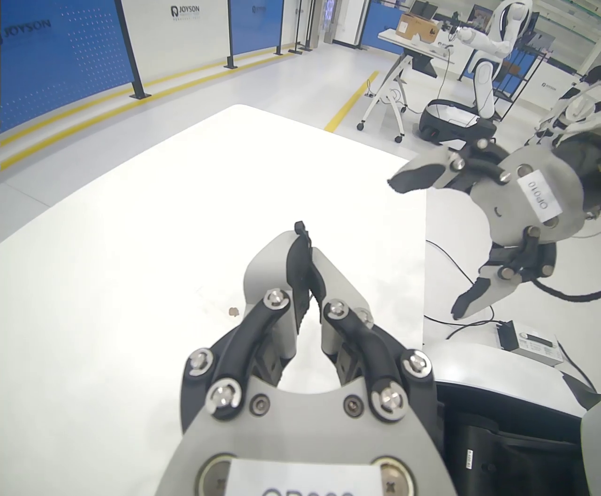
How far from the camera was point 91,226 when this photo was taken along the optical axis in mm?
324

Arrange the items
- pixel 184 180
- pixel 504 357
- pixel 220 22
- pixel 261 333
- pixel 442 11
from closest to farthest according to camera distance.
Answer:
pixel 261 333 < pixel 184 180 < pixel 504 357 < pixel 220 22 < pixel 442 11

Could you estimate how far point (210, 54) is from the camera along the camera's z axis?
2393 mm

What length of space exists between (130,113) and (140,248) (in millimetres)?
2174

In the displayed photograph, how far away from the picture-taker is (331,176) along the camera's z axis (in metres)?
0.504

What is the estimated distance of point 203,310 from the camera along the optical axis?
27.7 centimetres

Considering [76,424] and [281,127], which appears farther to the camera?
[281,127]

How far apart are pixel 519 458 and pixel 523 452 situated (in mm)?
24

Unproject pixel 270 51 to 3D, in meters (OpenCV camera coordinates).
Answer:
(-0.598, -3.208, 3.513)

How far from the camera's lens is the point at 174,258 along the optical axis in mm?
316

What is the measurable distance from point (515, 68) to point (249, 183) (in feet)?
16.506

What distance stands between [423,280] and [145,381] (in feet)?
1.297

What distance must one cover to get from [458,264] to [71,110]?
9.606 feet

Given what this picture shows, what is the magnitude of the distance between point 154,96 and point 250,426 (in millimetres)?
2734

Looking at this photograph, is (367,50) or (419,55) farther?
(367,50)

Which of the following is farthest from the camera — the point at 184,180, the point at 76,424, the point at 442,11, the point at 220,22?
the point at 442,11

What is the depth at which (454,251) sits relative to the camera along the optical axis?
4.361 ft

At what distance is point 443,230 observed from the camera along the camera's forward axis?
4.732 feet

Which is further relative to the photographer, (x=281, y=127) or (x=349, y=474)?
(x=281, y=127)

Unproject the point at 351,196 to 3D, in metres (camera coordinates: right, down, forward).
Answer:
(0.095, -0.108, 0.470)

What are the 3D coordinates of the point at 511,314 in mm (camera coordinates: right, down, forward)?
(1055, 347, 1098)

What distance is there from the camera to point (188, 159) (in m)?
0.460

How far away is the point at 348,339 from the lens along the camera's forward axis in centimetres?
8.1
